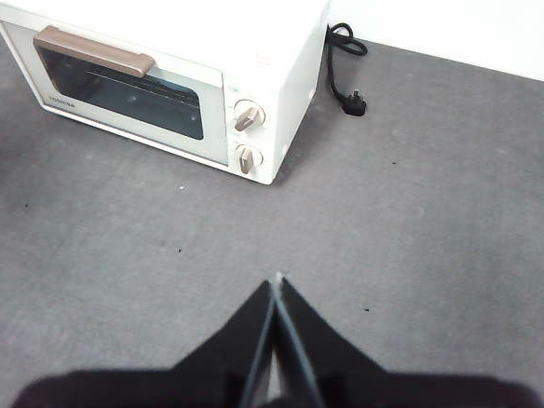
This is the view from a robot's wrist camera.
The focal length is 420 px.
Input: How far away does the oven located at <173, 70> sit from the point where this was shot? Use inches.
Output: 18.3 inches
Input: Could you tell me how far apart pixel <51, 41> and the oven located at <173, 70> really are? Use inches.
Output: 5.4 inches
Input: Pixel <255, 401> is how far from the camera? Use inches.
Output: 3.7 inches
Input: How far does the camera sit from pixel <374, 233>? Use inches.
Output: 22.9 inches
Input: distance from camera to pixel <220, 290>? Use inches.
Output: 20.5 inches
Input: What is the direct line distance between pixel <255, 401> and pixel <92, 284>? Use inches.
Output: 18.5 inches
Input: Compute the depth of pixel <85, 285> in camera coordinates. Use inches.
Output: 20.1 inches
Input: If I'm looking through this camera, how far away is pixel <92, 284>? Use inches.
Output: 20.1 inches
